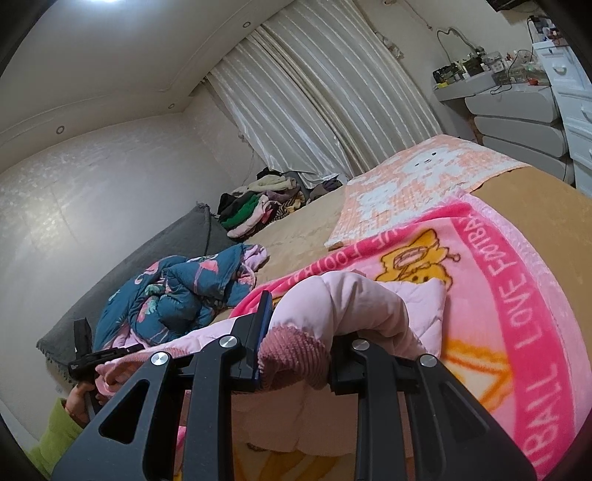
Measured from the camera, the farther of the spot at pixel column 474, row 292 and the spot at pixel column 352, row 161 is the spot at pixel column 352, row 161.
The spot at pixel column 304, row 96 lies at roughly 2.2 m from the camera.
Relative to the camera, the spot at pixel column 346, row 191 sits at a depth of 1.4 m.
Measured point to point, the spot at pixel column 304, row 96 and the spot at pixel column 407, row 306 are 2.6 m apart.
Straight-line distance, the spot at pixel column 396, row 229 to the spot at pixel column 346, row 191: 0.9 m.
